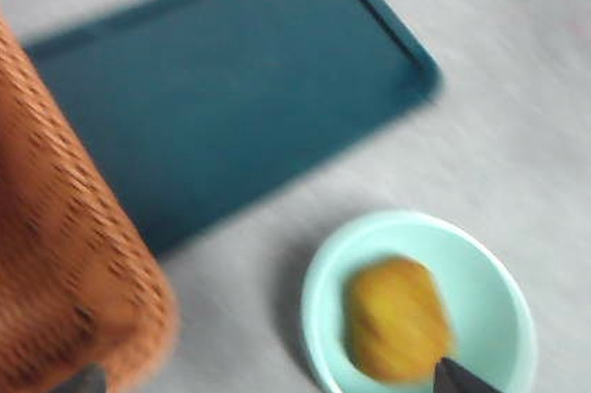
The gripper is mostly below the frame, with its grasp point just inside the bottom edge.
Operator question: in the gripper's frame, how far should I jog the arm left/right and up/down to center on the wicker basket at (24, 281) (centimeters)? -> left 13.1 cm, down 7.3 cm
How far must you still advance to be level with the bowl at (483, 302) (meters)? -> around 0.216 m
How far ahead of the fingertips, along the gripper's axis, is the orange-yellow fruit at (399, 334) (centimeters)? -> around 18.6 cm
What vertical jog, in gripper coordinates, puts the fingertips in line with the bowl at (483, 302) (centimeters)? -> down 9.4 cm
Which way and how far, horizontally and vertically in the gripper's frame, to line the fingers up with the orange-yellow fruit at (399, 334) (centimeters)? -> right 6.5 cm, down 9.8 cm
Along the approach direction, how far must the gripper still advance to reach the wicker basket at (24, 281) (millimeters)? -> around 197 mm
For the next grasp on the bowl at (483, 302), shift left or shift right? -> right
